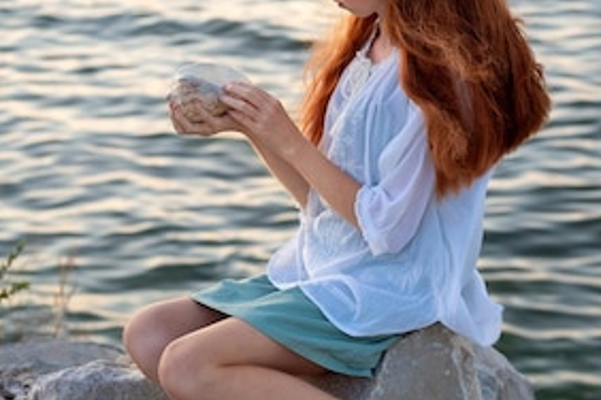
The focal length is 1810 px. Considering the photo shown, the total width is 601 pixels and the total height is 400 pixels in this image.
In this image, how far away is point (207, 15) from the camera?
32.0 ft

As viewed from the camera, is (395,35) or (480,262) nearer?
(395,35)

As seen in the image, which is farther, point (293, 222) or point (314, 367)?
point (293, 222)

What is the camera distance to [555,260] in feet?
24.2

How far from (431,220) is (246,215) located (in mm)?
3894

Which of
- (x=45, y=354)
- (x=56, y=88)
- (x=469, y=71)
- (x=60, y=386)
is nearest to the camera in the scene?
(x=469, y=71)

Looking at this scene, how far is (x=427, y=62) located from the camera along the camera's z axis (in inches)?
151

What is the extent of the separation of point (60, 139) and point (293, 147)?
4.76 meters

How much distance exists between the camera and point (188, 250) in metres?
7.50

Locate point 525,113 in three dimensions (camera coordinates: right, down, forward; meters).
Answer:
(0.49, -0.19, 3.95)

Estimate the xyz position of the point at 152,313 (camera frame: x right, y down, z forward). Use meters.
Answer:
(-0.34, 0.26, 4.21)

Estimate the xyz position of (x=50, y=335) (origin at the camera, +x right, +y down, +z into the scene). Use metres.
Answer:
(-0.94, 0.51, 6.82)

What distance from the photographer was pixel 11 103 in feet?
29.2

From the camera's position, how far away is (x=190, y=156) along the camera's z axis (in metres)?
8.41

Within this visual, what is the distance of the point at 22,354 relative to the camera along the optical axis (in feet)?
18.7

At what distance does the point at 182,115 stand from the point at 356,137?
0.38 meters

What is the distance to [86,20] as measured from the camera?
9.85m

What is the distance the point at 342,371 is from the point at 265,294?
0.99 ft

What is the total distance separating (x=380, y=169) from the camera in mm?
3888

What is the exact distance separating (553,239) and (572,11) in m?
2.60

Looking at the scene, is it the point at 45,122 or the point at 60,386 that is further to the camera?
the point at 45,122

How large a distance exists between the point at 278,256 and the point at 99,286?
126 inches

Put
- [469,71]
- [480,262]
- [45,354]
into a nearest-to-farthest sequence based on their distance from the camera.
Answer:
[469,71] < [45,354] < [480,262]
